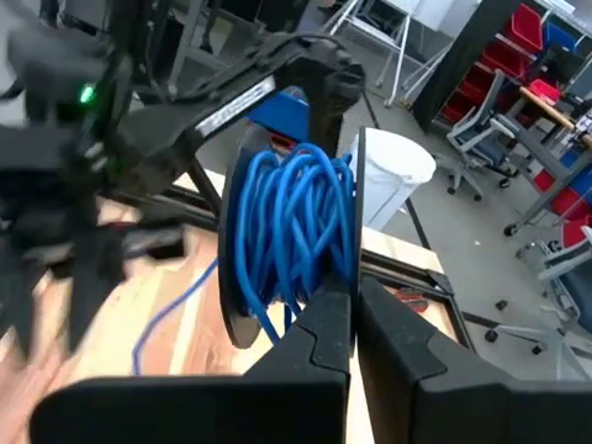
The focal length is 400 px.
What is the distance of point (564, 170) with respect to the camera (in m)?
3.125

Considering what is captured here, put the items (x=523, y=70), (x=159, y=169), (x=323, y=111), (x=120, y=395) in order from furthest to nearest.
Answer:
(x=523, y=70) > (x=323, y=111) > (x=159, y=169) > (x=120, y=395)

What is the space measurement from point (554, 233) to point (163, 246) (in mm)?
3878

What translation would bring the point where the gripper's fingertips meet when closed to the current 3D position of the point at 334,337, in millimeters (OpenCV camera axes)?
(-9, 1, -39)

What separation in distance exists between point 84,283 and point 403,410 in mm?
262

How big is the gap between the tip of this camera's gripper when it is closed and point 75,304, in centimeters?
23.0

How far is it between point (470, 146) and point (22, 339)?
365.1cm

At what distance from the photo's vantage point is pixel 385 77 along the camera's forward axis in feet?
16.595

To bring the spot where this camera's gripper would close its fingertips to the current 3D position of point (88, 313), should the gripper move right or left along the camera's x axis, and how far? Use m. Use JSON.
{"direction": "left", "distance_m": 0.156}

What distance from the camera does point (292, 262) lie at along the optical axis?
11.2 cm

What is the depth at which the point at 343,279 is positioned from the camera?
10.2cm

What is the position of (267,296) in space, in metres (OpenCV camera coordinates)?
(-0.008, 0.022, 0.116)

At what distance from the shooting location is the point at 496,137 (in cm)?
351.3

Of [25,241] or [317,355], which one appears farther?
[25,241]

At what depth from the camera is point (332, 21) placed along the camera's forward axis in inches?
184.39

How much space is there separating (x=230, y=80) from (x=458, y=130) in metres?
3.461

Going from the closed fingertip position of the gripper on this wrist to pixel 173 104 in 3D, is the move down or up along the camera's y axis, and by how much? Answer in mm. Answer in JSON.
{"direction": "up", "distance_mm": 133}

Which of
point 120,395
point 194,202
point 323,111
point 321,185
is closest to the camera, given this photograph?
point 120,395

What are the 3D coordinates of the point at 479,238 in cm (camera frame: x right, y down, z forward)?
(145.3, 13.2, 308.7)

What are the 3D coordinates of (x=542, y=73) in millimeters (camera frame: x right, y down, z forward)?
(2572, -1554, 4024)

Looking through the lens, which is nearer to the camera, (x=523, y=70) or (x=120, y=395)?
(x=120, y=395)

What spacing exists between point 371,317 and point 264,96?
0.384m

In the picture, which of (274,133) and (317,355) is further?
(274,133)

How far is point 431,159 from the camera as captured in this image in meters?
2.011

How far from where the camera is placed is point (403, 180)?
72.15 inches

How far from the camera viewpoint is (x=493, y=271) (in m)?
2.779

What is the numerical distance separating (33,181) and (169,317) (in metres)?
0.334
